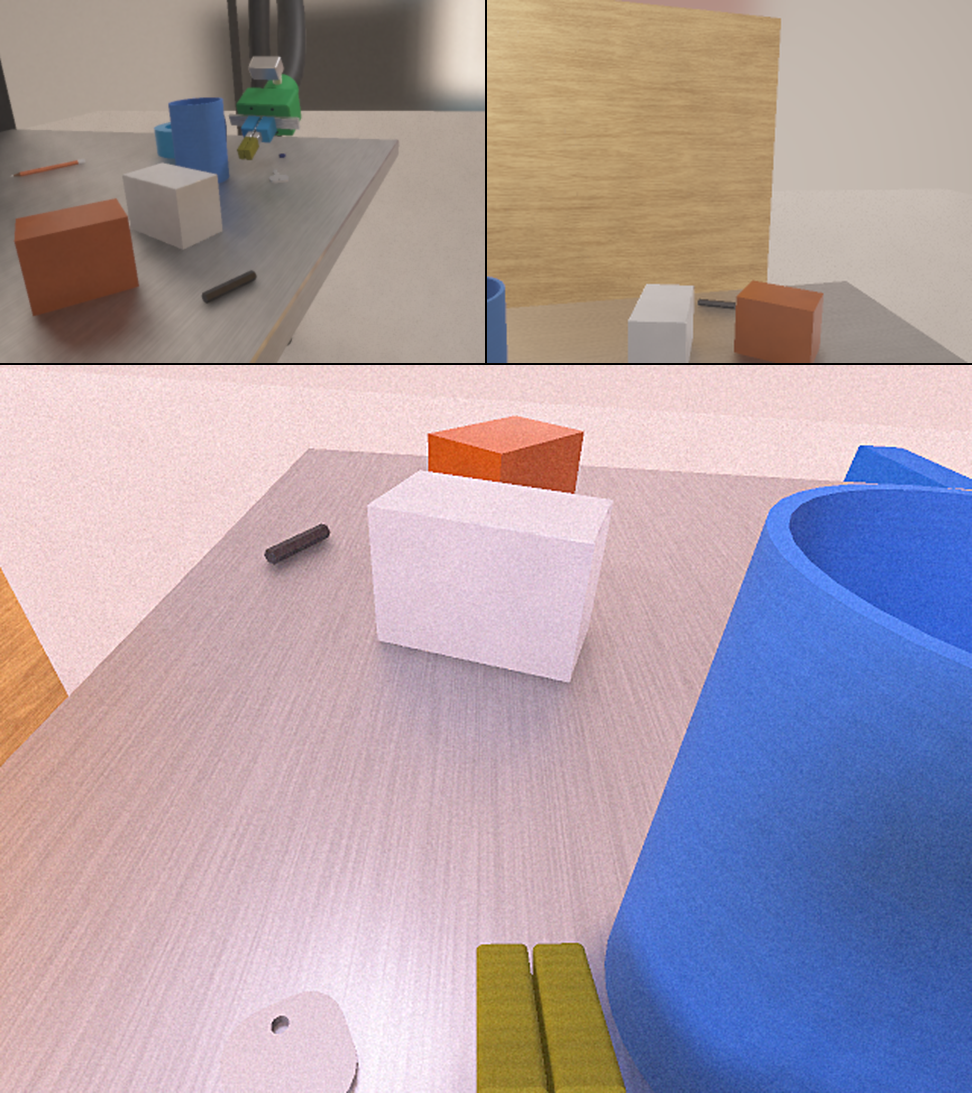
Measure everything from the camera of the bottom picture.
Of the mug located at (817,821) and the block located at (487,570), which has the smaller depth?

the mug

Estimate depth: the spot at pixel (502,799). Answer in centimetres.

18.8 cm

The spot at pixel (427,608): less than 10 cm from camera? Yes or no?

no

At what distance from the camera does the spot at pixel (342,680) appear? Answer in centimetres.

23.4 cm

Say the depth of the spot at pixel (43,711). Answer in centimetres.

66.0 cm

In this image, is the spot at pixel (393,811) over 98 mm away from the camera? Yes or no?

yes

